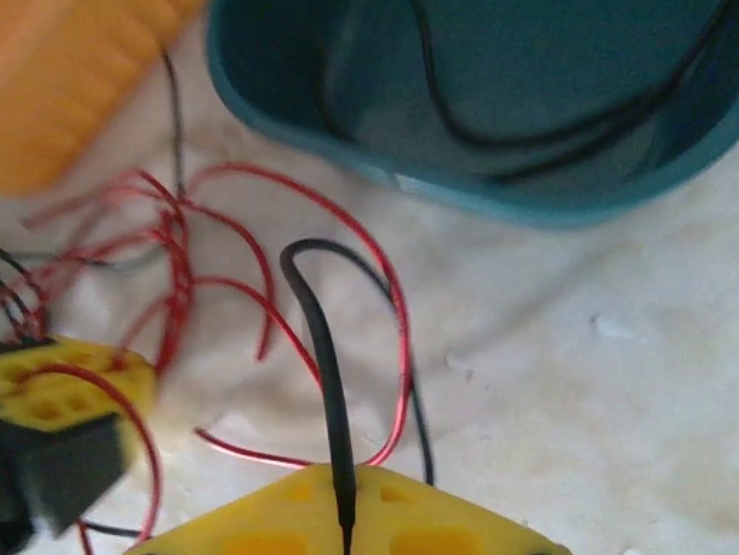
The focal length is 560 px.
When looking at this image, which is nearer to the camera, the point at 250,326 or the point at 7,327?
the point at 250,326

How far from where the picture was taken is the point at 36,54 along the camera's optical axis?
21.6cm

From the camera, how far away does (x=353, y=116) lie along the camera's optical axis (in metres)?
0.231

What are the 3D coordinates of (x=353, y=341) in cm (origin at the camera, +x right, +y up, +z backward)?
(-0.7, -2.5, -21.7)

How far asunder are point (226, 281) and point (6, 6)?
0.231m

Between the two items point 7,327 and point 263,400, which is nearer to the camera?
point 263,400

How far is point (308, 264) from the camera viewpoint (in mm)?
229

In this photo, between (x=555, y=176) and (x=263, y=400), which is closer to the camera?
(x=555, y=176)

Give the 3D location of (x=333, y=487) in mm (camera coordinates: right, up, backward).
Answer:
(-5, -31, -81)

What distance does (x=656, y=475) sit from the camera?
179 millimetres

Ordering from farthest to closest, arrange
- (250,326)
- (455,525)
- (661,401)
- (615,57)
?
(250,326), (615,57), (661,401), (455,525)

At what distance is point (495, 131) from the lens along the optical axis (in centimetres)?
21.2

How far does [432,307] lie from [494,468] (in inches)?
2.36

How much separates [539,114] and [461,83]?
3.3 cm

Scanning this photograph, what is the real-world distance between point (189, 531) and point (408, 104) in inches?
7.47

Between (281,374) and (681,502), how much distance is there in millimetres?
143

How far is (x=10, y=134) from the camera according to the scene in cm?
23.5

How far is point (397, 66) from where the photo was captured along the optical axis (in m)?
0.229

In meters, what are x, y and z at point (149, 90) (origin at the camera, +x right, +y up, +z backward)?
(-0.109, 0.093, -0.272)

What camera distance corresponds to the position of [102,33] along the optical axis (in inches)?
9.23

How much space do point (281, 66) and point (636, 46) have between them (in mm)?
126

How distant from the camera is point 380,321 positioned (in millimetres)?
215

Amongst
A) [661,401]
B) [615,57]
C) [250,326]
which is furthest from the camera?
[250,326]
